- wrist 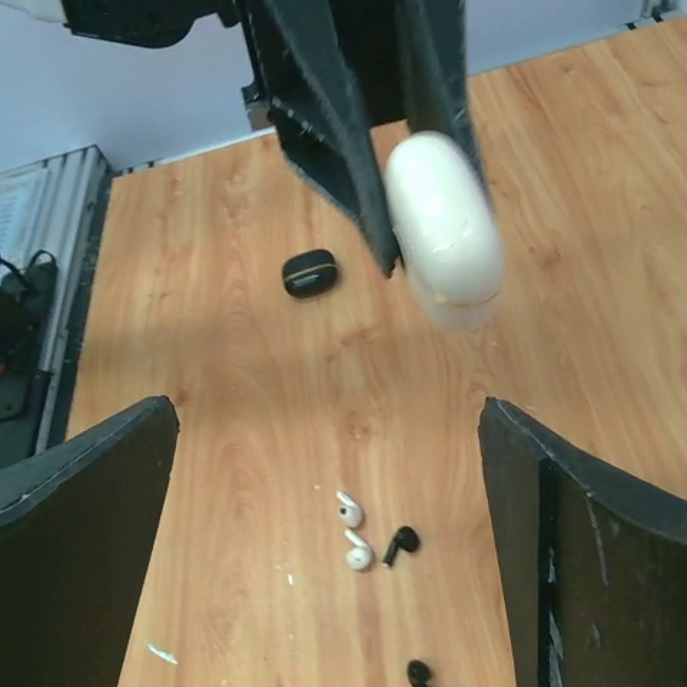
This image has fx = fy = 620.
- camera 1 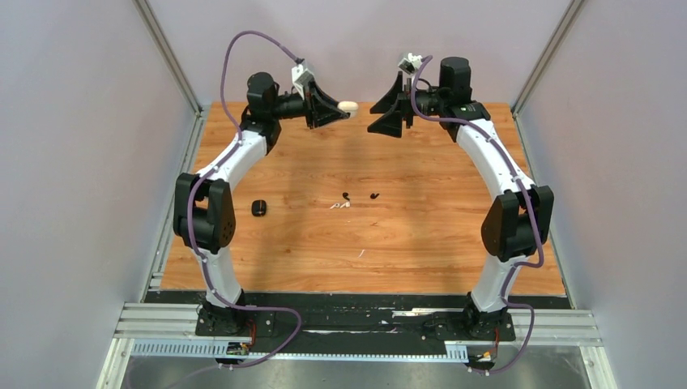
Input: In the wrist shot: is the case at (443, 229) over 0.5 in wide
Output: Yes
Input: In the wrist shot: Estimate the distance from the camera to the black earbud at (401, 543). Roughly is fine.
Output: 17 in
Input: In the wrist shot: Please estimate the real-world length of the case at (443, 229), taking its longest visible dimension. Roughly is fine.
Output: 2 in
